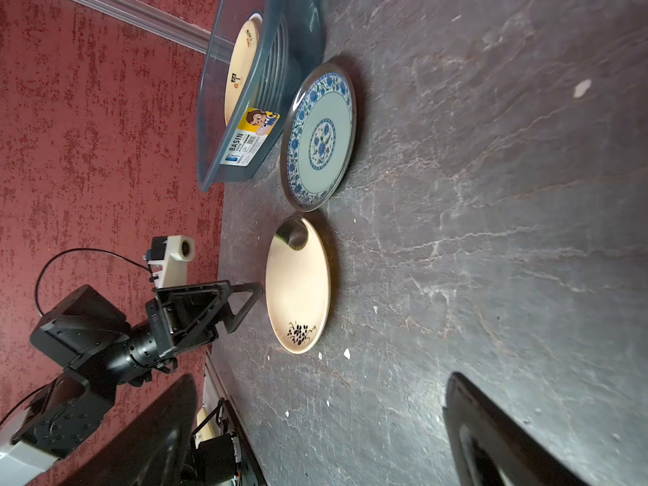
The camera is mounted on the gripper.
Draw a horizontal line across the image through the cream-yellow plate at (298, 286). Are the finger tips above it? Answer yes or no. no
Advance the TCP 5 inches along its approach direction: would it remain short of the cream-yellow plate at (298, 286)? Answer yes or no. yes
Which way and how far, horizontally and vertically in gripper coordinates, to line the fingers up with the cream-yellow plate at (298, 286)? left: 0.8 inches; down: 4.7 inches
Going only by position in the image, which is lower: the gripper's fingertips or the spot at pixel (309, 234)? the gripper's fingertips
